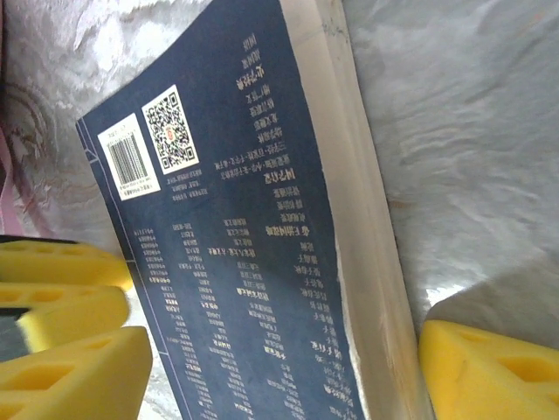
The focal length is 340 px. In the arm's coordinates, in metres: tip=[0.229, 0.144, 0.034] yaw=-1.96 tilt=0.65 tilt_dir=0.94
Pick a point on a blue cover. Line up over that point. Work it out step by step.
Blue cover: at (212, 185)
Spot straight below the gripper: (308, 317)
Offset right in the picture: about -0.036 m
Offset up in the picture: about 0.036 m
Picture right, in the arm's axes = (cos(yaw), sin(yaw)) = (cos(-1.96), sin(-1.96)) = (-0.379, -0.925)
Picture up, in the arm's axes = (-sin(yaw), cos(yaw)) = (0.925, -0.379)
Move = offset right * picture right + offset up * picture up = -0.036 * (-0.379, -0.925) + 0.036 * (0.925, -0.379) = (0.047, 0.020) m
Target = tip + move = (0.229, 0.144) + (0.047, 0.020) = (0.276, 0.164) m
Length of the move = sqrt(0.047^2 + 0.020^2) = 0.051 m
Lined up before moving (within 0.02 m)? 0.051 >= 0.02, so no
